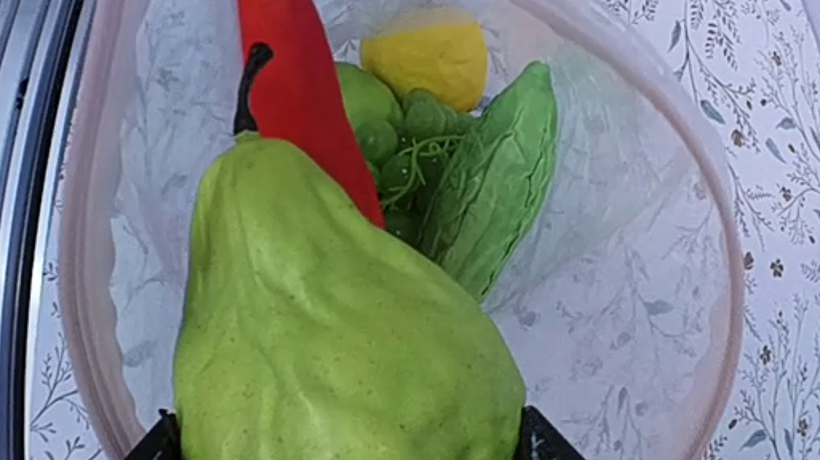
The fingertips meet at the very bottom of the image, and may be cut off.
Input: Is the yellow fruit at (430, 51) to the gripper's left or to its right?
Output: right
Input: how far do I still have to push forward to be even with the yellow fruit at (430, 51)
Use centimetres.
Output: 24.6
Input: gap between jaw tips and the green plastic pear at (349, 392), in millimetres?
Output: 30
